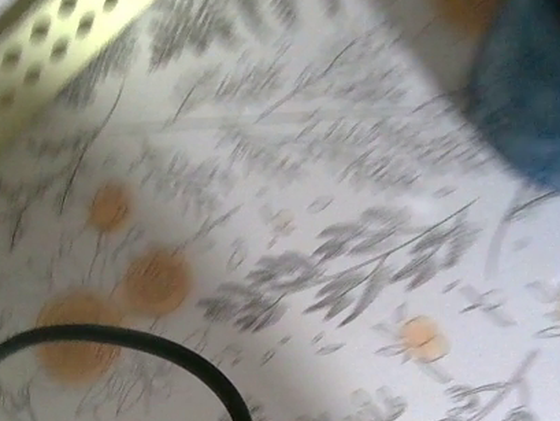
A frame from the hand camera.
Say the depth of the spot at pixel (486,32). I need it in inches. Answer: about 8.8 inches
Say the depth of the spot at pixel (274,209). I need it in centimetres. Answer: about 21.6 centimetres
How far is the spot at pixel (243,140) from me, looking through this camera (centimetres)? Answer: about 22.3 centimetres
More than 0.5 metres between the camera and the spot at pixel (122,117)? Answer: nope
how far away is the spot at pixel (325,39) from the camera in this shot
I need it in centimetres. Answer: about 22.9 centimetres
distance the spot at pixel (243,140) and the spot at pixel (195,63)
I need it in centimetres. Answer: about 4.1 centimetres
